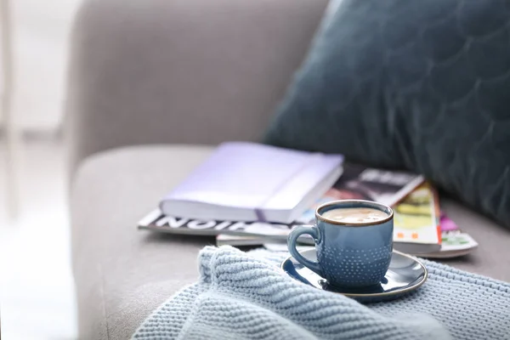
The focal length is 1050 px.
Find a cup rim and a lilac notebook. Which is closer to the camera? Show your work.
Cup rim: pixel (354, 223), depth ≈ 97.4 cm
Lilac notebook: pixel (253, 184), depth ≈ 131.0 cm
Compare the depths: 97.4 < 131.0
Closer to the camera: cup rim
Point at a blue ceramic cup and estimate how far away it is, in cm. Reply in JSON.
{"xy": [348, 246], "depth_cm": 97.9}
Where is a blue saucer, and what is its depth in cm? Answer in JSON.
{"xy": [386, 290], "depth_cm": 99.2}
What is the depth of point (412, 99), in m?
1.374
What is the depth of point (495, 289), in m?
1.027
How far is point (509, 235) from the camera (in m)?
1.236
